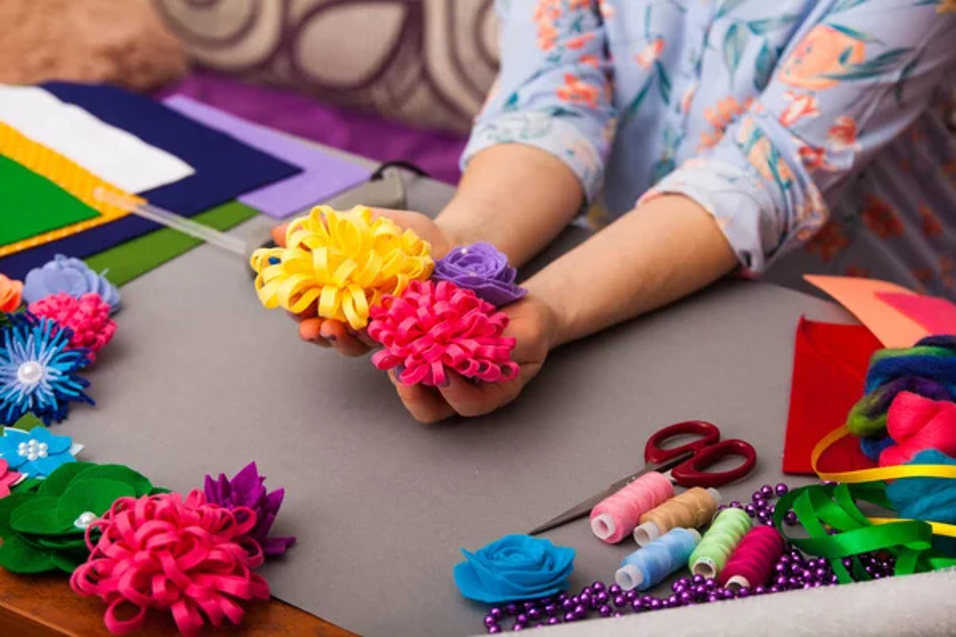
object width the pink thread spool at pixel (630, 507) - 2 centimetres.
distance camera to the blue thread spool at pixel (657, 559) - 81 centimetres.
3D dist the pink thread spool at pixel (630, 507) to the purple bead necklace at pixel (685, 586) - 6 centimetres.
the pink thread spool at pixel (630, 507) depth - 84 centimetres.
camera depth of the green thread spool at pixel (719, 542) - 83 centimetres.
